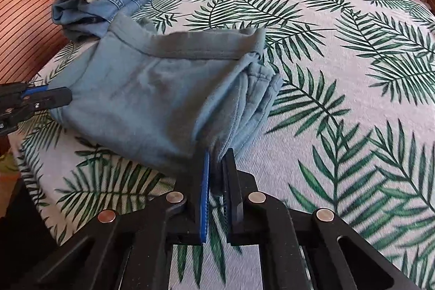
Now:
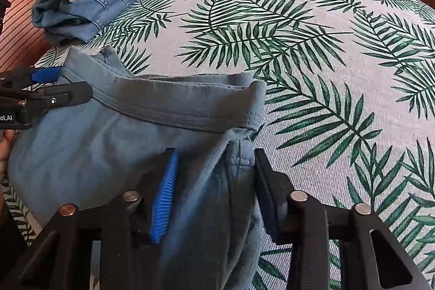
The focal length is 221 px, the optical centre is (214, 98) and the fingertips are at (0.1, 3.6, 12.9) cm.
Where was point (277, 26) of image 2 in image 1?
[267, 24]
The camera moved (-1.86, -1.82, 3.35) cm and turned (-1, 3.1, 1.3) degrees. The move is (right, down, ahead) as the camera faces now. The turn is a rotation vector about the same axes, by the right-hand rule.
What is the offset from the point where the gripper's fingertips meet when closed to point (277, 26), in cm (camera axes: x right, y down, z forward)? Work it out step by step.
Same point in image 1: (267, 24)
Lens distortion: small
With the camera's turn undone = (267, 24) rotated by (1, -3.1, -1.3) degrees = (253, 19)
Shift in x = 253 - 277 = -24 px
Pixels from centre = 253 - 214 = 39 px
Depth = (focal length * move right - pixels from centre * move ahead) / shift = (221 * (-1.86) - 39 * 3.35) / (-24) = (-411.06 - 130.65) / (-24) = -541.71 / (-24) = 22.6 cm
Right of the camera ≈ 6.9 cm
Down from the camera ≈ -7.9 cm
From the fingertips = (right, down, depth) - fingertips = (6.9, -7.9, 22.6) - (0.1, 3.6, 12.9) = (6.8, -11.5, 9.7) cm
Between the fingers? no
